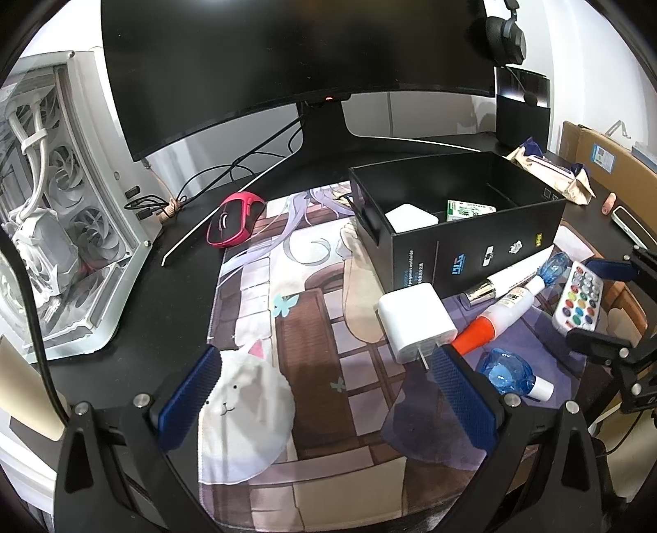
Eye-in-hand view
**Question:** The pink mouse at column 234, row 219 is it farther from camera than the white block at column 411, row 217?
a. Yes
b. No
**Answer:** a.

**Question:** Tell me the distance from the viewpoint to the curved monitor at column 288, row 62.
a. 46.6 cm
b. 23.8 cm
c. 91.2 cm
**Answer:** b.

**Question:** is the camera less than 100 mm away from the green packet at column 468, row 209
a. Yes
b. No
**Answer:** b.

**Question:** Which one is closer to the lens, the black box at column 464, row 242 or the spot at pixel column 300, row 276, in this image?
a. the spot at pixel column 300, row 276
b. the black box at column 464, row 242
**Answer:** b.

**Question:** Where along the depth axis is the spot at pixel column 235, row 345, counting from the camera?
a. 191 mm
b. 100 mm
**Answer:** a.

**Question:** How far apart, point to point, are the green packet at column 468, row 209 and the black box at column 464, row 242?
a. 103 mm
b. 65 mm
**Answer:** a.

